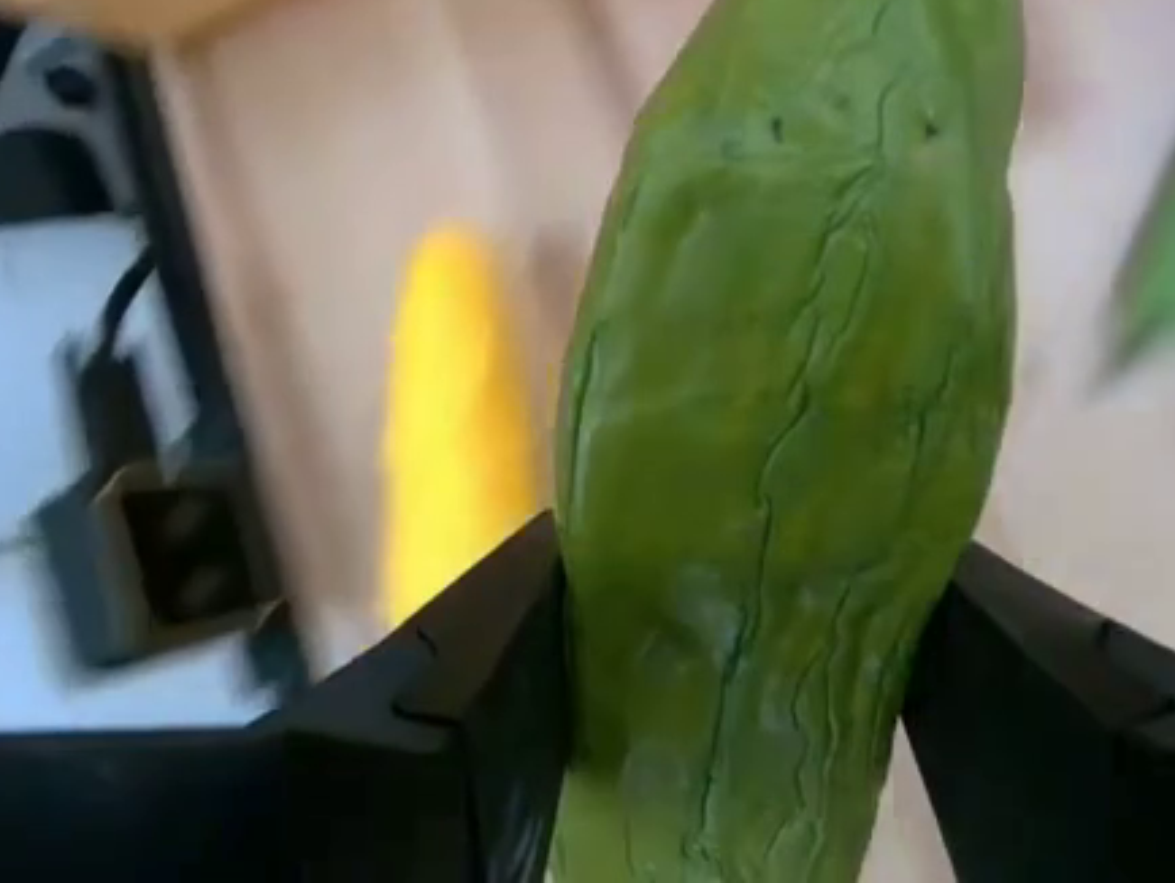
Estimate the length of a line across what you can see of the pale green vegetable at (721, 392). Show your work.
Actual size ≈ 3.9 cm
Edge pixels: (565, 388), (1009, 402)
Size in pixels = √((1009 - 565)² + (402 - 388)²) = 444 px
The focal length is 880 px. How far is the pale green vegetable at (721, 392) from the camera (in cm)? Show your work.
Distance = focal length × actual size / size in pixels = 880 × 3.9 / 444 = 7.7 cm
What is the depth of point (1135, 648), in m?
0.069
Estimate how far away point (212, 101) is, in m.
0.265
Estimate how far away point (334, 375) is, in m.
0.247
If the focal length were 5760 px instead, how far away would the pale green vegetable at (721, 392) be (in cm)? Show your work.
Distance = focal length × actual size / size in pixels = 5760 × 3.9 / 444 = 50.6 cm
